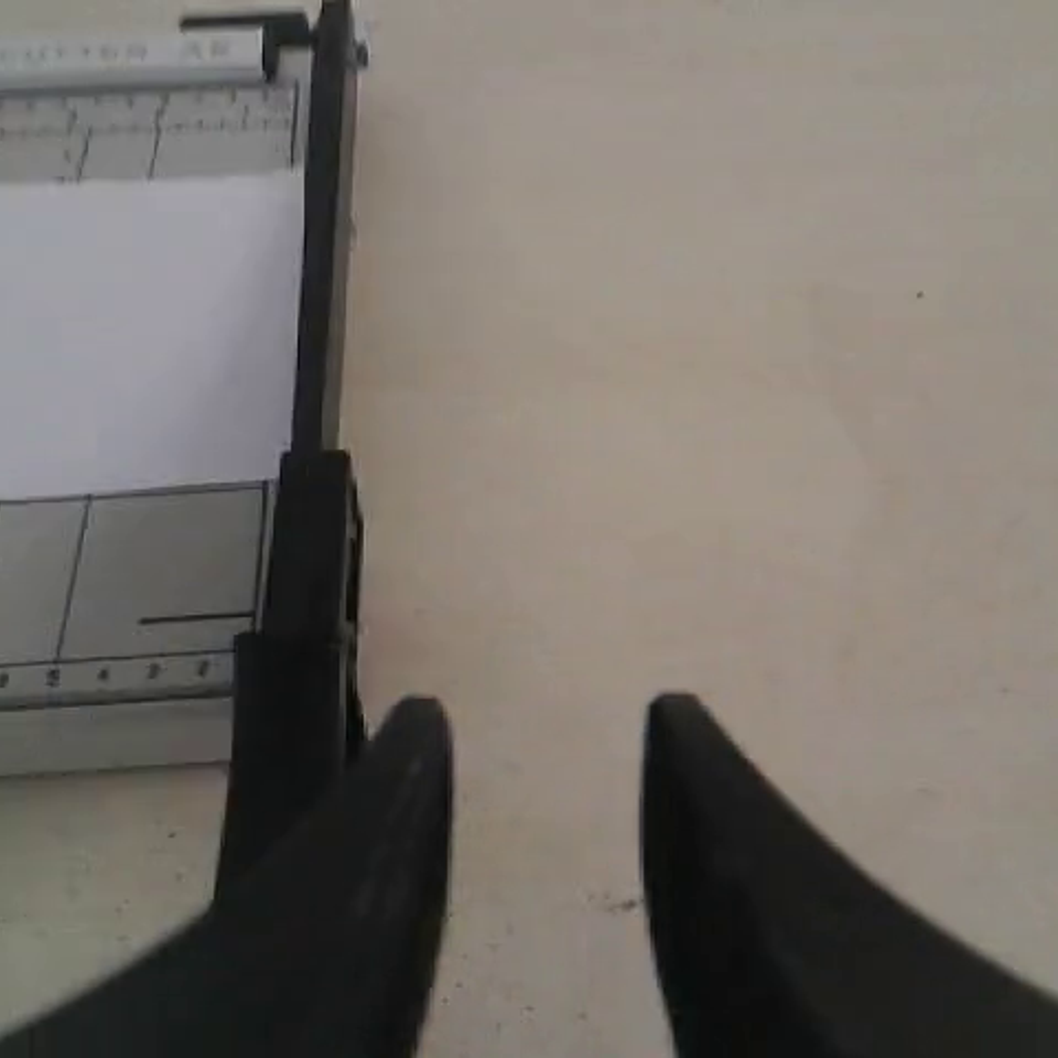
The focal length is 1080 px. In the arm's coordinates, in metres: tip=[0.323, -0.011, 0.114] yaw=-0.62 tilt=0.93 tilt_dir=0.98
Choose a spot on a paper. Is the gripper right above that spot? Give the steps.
Paper: at (58, 340)
Going straight down, the gripper lands at: (553, 959)
Gap right in the image ≈ -0.122 m
Gap up in the image ≈ 0.135 m
Image right, in the arm's axes = (cos(yaw), sin(yaw)) = (cos(-0.62), sin(-0.62)) = (0.814, -0.581)
Image up, in the arm's axes = (-sin(yaw), cos(yaw)) = (0.581, 0.814)
Move = gap right × image right + gap up × image up = -0.122 × (0.814, -0.581) + 0.135 × (0.581, 0.814) = (-0.021, 0.181) m
New position = tip + move = (0.323, -0.011) + (-0.021, 0.181) = (0.302, 0.170) m
Distance to move = √((-0.021)² + 0.181²) = 0.182 m
Lined up (within 0.02 m)? 0.182 ≥ 0.02, so no
